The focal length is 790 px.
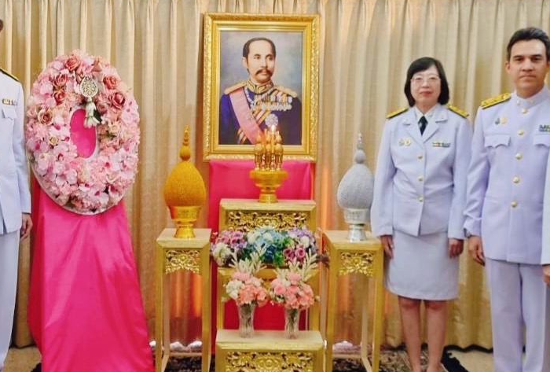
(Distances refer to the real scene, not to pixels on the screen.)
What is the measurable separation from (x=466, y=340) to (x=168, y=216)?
6.46ft

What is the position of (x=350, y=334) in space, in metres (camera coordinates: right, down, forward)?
(0.47, 0.92, 4.90)

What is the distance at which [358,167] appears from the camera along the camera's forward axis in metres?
4.11

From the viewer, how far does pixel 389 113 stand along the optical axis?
4.47m

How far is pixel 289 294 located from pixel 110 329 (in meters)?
0.94

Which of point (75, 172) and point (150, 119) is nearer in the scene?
point (75, 172)

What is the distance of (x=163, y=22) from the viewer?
4772mm

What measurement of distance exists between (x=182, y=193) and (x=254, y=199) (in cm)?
57

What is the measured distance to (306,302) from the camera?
392cm

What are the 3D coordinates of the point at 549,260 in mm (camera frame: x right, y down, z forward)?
(1130, 309, 3282)

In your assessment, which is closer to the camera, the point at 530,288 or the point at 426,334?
the point at 530,288

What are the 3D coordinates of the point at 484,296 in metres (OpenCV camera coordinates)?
(1.28, 0.68, 4.84)

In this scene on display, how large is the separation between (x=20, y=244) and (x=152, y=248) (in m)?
0.77

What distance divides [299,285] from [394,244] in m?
0.52

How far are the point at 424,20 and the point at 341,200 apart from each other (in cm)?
140

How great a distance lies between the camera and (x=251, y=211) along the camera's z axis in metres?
4.22

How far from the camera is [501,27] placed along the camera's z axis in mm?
4836

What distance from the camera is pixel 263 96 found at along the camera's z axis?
15.4 feet

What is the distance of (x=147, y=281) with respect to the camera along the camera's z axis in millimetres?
4808

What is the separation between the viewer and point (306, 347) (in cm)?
387
